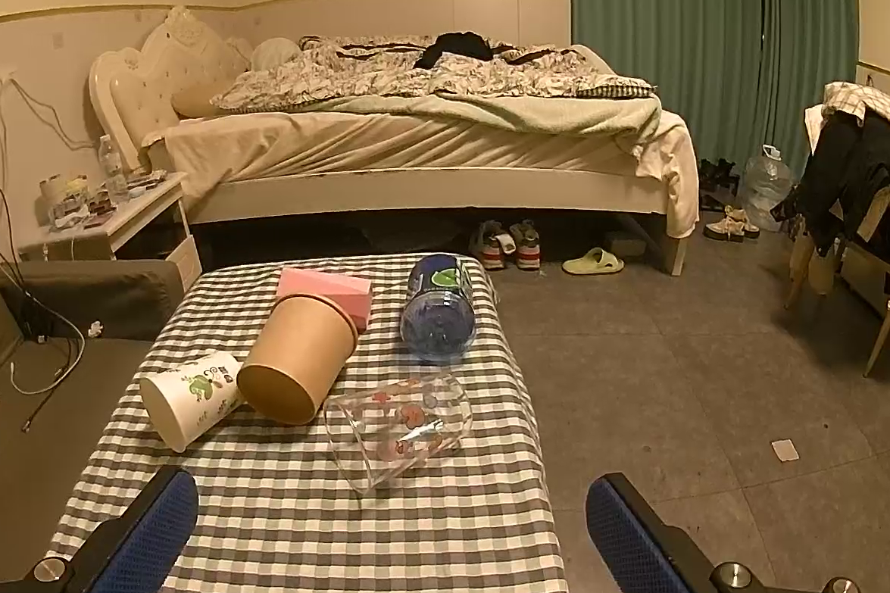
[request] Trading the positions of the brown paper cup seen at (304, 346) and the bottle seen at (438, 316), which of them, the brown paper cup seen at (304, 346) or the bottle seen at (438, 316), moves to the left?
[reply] the bottle
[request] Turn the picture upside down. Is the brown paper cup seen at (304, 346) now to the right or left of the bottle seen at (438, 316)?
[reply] right
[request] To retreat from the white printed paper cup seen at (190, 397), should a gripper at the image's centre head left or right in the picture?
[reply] right
